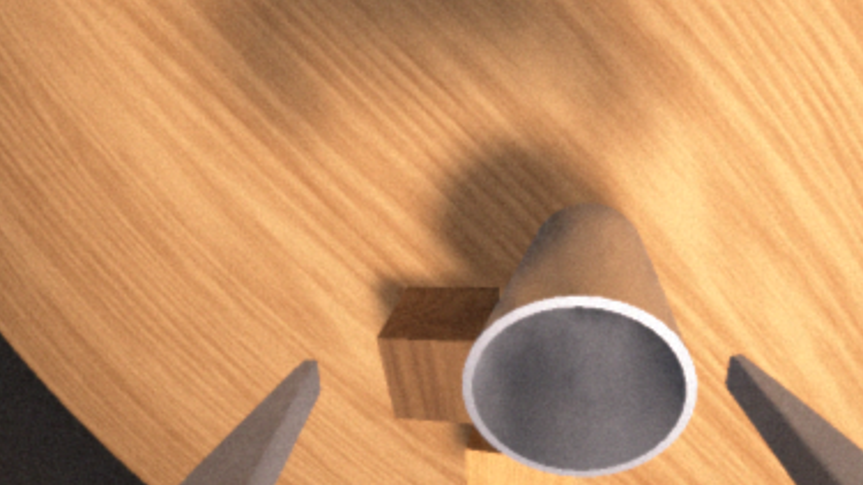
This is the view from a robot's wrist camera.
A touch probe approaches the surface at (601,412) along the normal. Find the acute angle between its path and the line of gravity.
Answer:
83°
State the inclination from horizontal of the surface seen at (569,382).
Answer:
83°
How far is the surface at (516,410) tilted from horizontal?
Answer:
84°
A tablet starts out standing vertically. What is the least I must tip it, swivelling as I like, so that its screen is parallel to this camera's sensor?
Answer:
60°
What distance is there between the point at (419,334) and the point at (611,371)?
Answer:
7.8 centimeters
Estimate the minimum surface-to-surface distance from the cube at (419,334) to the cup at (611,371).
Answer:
1.4 centimeters
